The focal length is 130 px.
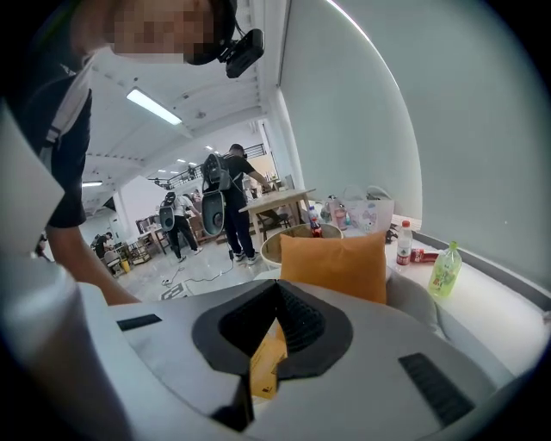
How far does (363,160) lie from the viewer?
755 millimetres

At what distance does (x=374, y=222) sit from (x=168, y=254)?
4447 millimetres

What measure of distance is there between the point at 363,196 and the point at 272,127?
2577 millimetres

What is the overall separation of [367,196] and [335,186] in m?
0.462

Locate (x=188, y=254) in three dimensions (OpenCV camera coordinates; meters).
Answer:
(-2.043, 0.888, 2.600)

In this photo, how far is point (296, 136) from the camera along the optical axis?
1778 millimetres

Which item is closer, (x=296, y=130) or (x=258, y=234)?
(x=258, y=234)

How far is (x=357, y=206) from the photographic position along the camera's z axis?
32.68 inches

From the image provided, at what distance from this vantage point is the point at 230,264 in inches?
69.76

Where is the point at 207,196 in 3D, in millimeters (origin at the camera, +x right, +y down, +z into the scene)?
(-740, -206, 1297)

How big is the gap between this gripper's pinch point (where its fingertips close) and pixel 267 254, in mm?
926

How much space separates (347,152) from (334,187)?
0.429 meters

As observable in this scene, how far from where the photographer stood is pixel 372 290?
1.005ft

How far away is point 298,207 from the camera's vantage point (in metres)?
2.523

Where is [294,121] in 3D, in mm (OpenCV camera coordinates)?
(260, -1364, 1640)

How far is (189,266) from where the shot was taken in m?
2.001

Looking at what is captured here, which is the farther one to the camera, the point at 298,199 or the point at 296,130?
the point at 296,130

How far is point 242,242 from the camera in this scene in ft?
5.117

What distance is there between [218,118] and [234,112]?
0.434m

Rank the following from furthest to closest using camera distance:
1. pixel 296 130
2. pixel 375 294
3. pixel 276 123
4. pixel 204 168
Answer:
pixel 276 123 → pixel 296 130 → pixel 204 168 → pixel 375 294

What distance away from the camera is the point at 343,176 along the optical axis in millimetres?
1051

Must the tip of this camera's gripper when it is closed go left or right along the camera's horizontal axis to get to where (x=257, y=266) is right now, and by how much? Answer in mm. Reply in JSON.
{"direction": "left", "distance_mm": 233}

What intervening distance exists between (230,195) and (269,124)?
8.286 feet

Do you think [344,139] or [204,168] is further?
[204,168]

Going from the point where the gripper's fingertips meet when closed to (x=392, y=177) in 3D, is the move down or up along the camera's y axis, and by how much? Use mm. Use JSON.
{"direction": "up", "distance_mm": 274}

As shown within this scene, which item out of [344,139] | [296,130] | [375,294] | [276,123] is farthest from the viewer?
[276,123]

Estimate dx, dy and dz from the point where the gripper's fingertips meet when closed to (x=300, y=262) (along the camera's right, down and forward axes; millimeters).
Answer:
(89, 105, 319)
